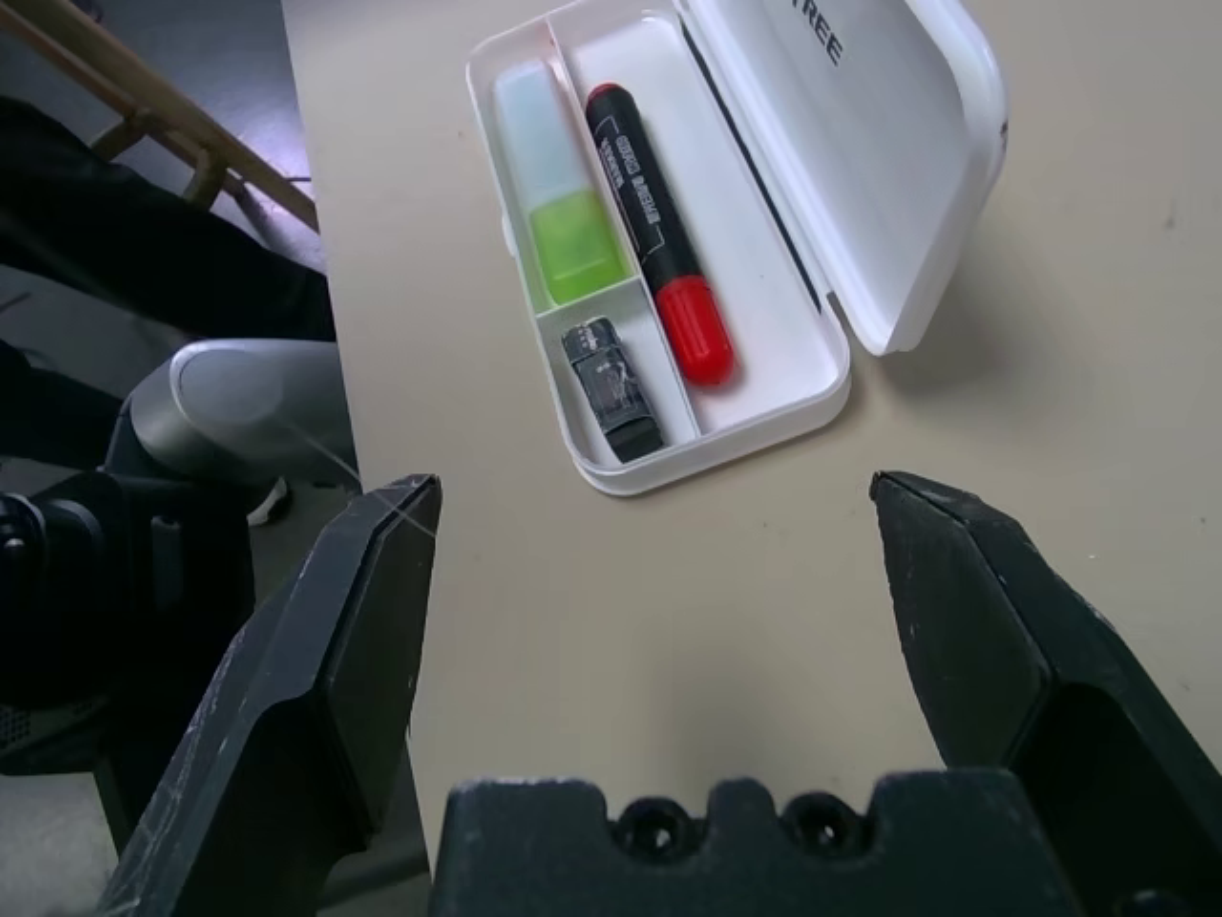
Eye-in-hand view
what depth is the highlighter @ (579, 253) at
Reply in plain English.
Roughly 248 millimetres.
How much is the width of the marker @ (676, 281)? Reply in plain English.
Approximately 16 millimetres.
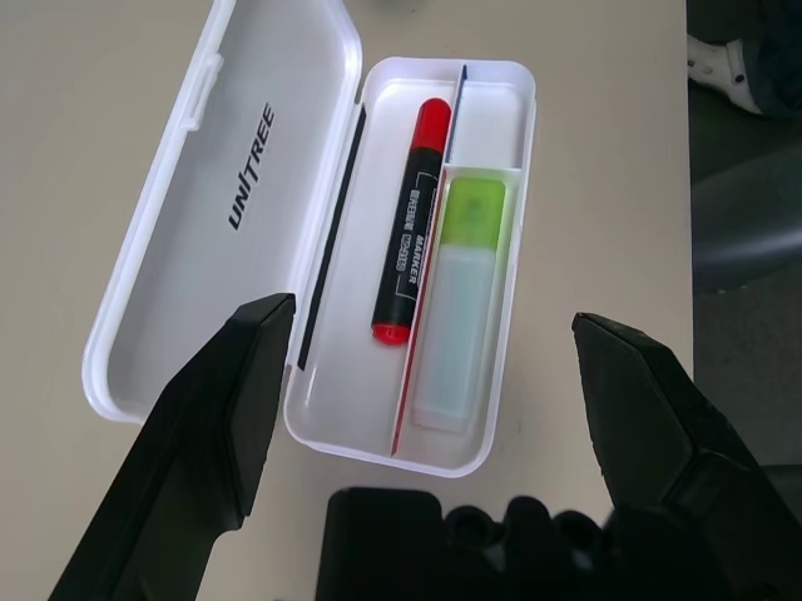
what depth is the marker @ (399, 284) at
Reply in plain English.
Roughly 215 millimetres.
